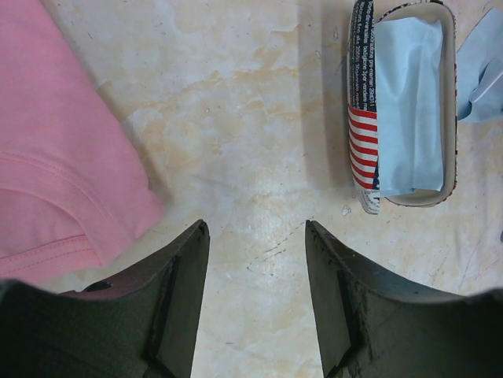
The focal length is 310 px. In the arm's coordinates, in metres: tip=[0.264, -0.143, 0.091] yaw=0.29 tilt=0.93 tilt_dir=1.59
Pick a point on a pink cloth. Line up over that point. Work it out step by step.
Pink cloth: pixel (77, 202)
Where the gripper would land: (221, 216)
Offset right in the image ≈ -0.090 m
Offset up in the image ≈ 0.012 m
Image right, in the arm's axes = (cos(yaw), sin(yaw)) = (cos(0.29), sin(0.29)) = (0.958, 0.286)
Image up, in the arm's axes = (-sin(yaw), cos(yaw)) = (-0.286, 0.958)
Move = offset right × image right + offset up × image up = -0.090 × (0.958, 0.286) + 0.012 × (-0.286, 0.958) = (-0.090, -0.014) m
Target = tip + move = (0.264, -0.143) + (-0.090, -0.014) = (0.174, -0.157) m
Length of the move = √((-0.090)² + (-0.014)²) = 0.091 m
Lined up before the move (within 0.02 m)? 0.091 ≥ 0.02, so no
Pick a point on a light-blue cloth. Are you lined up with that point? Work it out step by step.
Light-blue cloth: pixel (407, 42)
Where the gripper would land: (221, 216)
Offset right in the image ≈ 0.137 m
Offset up in the image ≈ 0.132 m
Image right, in the arm's axes = (cos(yaw), sin(yaw)) = (cos(0.29), sin(0.29)) = (0.958, 0.286)
Image up, in the arm's axes = (-sin(yaw), cos(yaw)) = (-0.286, 0.958)
Move = offset right × image right + offset up × image up = 0.137 × (0.958, 0.286) + 0.132 × (-0.286, 0.958) = (0.093, 0.166) m
Target = tip + move = (0.264, -0.143) + (0.093, 0.166) = (0.357, 0.023) m
Length of the move = √(0.093² + 0.166²) = 0.190 m
Lined up (within 0.02 m)? 0.190 ≥ 0.02, so no
